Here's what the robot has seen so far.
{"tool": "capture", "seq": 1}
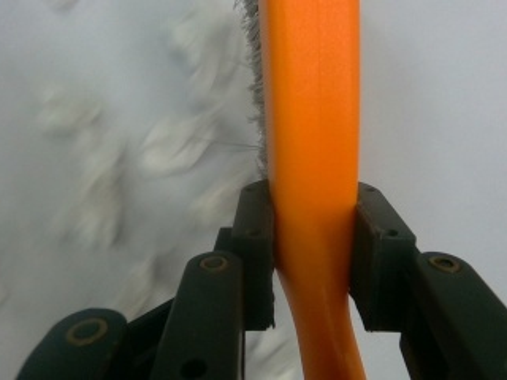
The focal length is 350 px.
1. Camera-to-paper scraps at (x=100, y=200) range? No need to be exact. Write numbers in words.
one hundred seventy-five millimetres
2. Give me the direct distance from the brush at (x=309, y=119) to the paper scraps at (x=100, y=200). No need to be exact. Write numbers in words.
one hundred thirty-one millimetres
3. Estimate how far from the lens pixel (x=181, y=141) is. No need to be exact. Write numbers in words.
one hundred eighty-five millimetres
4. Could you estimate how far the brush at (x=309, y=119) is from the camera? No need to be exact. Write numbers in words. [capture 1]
eighty-one millimetres
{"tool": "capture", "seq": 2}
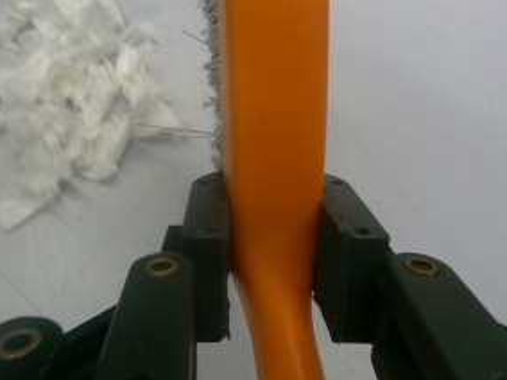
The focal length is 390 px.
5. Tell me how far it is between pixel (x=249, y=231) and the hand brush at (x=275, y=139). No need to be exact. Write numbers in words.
twenty-two millimetres
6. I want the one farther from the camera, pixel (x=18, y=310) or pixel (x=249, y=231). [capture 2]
pixel (x=18, y=310)
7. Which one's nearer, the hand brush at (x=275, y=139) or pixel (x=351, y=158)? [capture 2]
the hand brush at (x=275, y=139)
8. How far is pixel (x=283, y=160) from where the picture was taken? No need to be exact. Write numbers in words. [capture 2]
eighty-five millimetres
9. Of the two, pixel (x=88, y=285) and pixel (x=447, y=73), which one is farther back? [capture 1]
pixel (x=447, y=73)
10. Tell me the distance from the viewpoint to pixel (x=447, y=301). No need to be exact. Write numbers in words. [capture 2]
sixty-three millimetres
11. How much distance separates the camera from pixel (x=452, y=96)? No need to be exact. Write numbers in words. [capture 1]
two hundred three millimetres
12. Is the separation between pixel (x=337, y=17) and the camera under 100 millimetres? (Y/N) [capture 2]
N
